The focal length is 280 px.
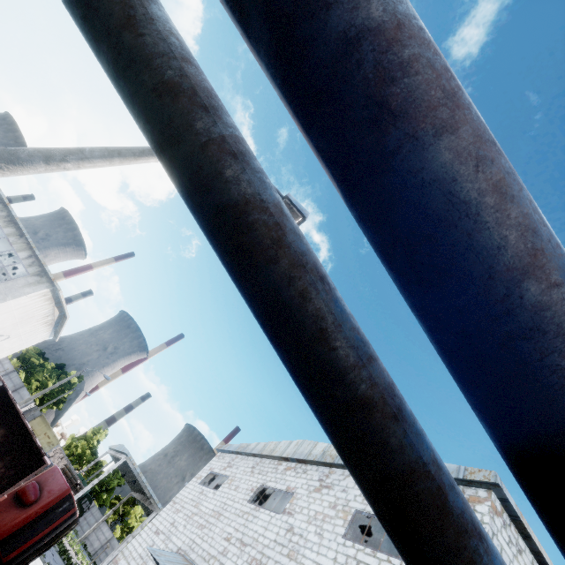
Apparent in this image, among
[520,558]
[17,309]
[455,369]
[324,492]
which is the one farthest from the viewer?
[17,309]

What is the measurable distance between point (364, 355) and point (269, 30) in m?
1.66

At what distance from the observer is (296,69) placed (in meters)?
1.08

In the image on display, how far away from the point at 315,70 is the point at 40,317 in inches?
1308

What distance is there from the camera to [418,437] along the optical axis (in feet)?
5.77

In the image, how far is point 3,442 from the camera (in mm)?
13570

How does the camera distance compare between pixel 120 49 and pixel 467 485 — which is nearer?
pixel 120 49

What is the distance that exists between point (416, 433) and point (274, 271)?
4.39ft

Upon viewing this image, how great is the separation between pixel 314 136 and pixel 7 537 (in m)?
21.8

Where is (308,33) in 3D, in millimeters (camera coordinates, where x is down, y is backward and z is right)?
(-889, -1007, 93)

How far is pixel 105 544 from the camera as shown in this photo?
4697cm

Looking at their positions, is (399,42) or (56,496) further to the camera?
(56,496)

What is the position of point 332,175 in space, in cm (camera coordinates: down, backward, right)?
(-47, -123, 22)

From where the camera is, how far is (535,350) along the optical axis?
0.95 meters

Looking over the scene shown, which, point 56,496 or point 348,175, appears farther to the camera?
point 56,496

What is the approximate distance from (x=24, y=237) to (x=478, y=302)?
29091mm

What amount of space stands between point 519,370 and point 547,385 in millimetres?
88

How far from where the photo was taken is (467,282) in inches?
39.0

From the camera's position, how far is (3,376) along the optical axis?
136ft

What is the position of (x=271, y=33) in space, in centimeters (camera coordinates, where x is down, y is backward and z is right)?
(-96, -110, -4)

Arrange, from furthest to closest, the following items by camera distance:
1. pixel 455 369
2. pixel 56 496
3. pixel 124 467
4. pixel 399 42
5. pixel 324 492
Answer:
pixel 124 467 → pixel 56 496 → pixel 324 492 → pixel 455 369 → pixel 399 42

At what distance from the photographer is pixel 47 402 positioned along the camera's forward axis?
48938mm

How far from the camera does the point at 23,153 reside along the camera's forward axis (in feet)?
13.5
